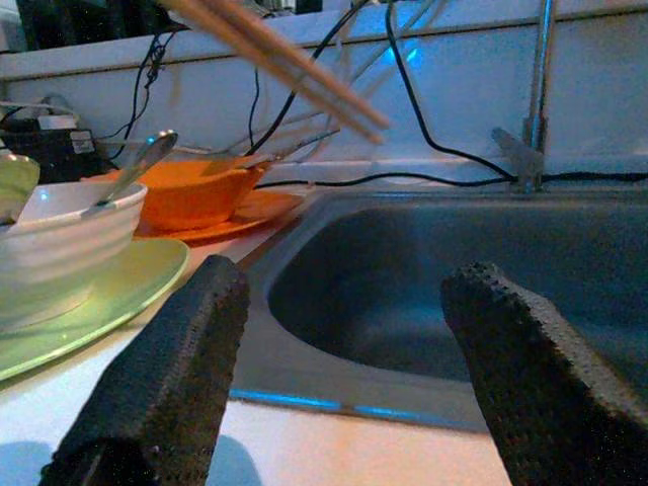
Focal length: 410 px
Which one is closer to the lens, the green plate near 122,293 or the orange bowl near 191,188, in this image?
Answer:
The green plate.
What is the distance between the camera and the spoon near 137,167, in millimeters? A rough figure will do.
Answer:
Roughly 210 mm.
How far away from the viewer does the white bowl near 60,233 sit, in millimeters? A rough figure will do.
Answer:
Roughly 200 mm.
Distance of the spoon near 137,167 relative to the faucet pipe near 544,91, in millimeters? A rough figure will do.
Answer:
Roughly 444 mm.
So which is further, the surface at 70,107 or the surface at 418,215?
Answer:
The surface at 70,107.
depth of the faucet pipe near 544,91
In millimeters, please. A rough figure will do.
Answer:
Roughly 453 mm.
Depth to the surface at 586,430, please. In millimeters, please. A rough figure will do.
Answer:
Roughly 58 mm.
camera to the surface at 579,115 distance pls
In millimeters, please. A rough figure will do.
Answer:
Roughly 497 mm.
